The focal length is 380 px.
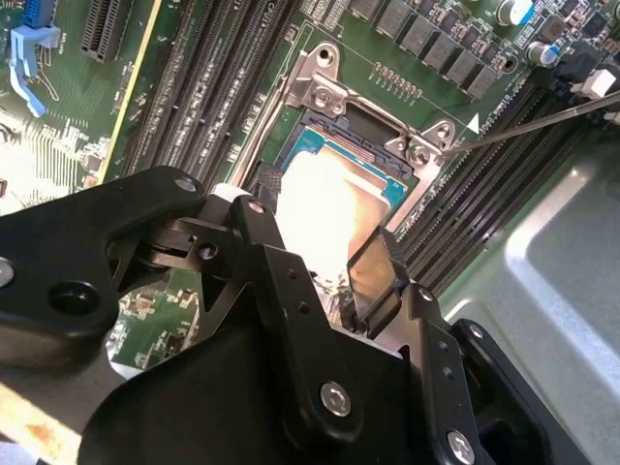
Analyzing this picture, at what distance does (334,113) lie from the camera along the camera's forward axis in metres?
0.143

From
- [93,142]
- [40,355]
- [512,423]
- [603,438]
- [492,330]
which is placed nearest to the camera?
[40,355]

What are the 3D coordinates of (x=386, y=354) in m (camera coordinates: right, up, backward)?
(0.018, -0.029, -0.091)

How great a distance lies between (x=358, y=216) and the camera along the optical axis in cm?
14.5

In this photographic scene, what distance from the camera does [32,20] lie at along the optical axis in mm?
115

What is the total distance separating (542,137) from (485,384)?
0.109 metres

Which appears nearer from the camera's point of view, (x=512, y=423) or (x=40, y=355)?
(x=40, y=355)

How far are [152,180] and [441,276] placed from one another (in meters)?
0.147

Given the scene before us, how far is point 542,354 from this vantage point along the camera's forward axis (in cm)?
14.9

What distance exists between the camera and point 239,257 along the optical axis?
0.321 feet

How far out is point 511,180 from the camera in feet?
0.546

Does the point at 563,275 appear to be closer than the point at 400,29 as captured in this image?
No

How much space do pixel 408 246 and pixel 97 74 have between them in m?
0.144

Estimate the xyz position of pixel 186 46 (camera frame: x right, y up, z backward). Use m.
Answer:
(-0.041, 0.062, -0.127)

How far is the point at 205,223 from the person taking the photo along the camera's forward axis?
0.101 meters

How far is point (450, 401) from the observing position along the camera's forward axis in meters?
0.078

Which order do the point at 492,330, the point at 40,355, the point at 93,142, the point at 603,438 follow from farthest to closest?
the point at 492,330 → the point at 93,142 → the point at 603,438 → the point at 40,355

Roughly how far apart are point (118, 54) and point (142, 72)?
3.0 cm

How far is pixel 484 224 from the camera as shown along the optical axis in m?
0.178

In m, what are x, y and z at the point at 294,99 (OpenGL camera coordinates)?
(-0.006, 0.049, -0.141)

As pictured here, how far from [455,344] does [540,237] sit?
4.06 inches

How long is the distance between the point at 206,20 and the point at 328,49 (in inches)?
1.65
